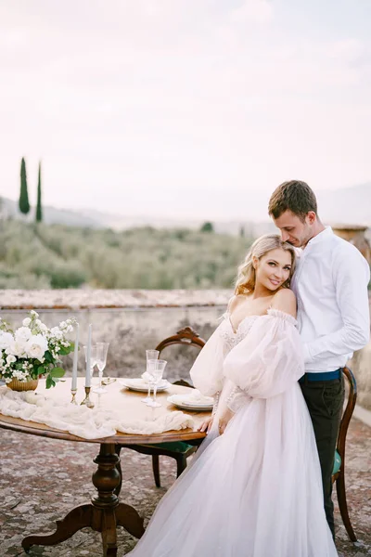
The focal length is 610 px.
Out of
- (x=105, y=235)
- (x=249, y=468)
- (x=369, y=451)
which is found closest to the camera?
(x=249, y=468)

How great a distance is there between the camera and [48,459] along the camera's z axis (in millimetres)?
4199

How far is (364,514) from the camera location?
3520 mm

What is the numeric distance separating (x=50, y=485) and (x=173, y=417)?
1595 millimetres

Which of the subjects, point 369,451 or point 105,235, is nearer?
point 369,451

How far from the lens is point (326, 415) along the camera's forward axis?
2514mm

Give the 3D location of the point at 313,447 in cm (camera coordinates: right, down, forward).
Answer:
(52, 69, 250)

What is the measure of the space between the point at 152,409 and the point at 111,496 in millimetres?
463

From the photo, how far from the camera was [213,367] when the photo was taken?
2.74 meters

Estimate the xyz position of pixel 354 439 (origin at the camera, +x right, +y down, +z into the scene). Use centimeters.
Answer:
(136, 129, 494)

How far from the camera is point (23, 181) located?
15.1 meters

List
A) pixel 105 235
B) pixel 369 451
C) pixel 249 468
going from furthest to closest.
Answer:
1. pixel 105 235
2. pixel 369 451
3. pixel 249 468

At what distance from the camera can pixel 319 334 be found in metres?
2.50

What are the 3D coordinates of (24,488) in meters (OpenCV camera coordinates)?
(-0.95, 1.24, 3.63)

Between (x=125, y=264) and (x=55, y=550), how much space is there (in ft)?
46.8

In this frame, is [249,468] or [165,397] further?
[165,397]

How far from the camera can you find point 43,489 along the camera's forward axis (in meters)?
3.64

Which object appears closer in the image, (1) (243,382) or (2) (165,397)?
(1) (243,382)

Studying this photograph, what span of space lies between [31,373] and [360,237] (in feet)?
16.5

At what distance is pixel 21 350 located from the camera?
2.64 meters

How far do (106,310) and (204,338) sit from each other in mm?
1014

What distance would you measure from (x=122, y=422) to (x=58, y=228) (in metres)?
15.4

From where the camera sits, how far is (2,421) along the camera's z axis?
2432 mm
